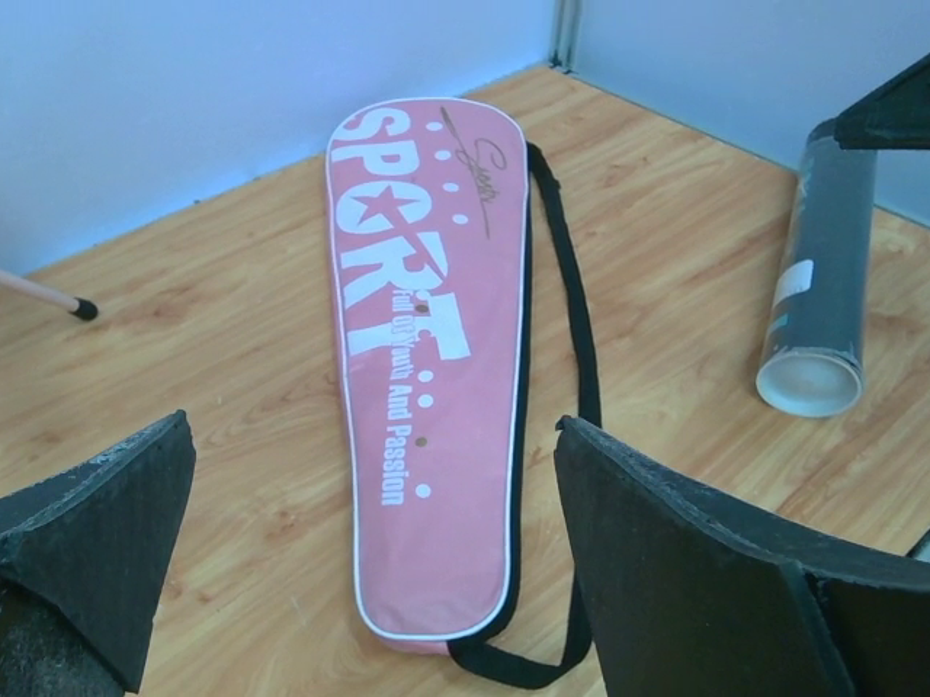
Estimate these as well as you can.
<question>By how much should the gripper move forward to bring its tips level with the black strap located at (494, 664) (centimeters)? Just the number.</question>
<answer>0.7</answer>
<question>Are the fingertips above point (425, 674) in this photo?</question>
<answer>yes</answer>
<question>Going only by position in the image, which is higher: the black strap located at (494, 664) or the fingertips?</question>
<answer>the fingertips</answer>
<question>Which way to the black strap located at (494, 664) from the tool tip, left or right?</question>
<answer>right</answer>
